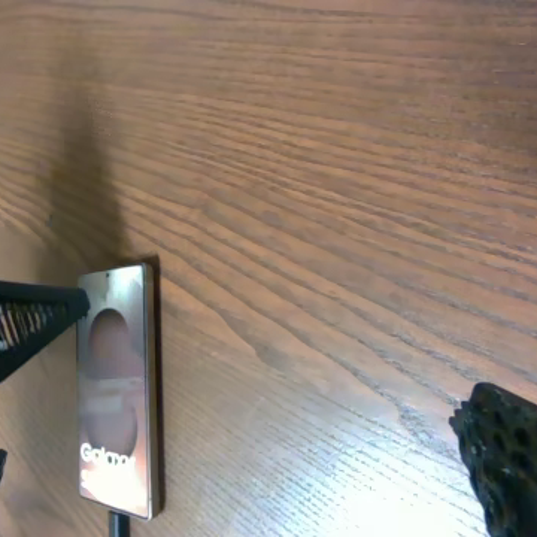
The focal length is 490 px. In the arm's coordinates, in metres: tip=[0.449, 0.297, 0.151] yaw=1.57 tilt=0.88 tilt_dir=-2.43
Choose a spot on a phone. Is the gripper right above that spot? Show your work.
Phone: pixel (120, 439)
Where the gripper would land: (421, 397)
Offset right in the picture ≈ -0.194 m
Offset up in the picture ≈ -0.036 m
Picture right, in the arm's axes = (cos(yaw), sin(yaw)) = (cos(1.57), sin(1.57)) = (0.001, 1.000)
Picture up, in the arm's axes = (-sin(yaw), cos(yaw)) = (-1.000, 0.001)
Move = offset right * picture right + offset up * picture up = -0.194 * (0.001, 1.000) + (-0.036) * (-1.000, 0.001) = (0.036, -0.194) m
New position = tip + move = (0.449, 0.297) + (0.036, -0.194) = (0.485, 0.103) m
Length of the move = sqrt(0.036^2 + (-0.194)^2) = 0.197 m
Lined up (within 0.02 m)? 0.197 >= 0.02, so no
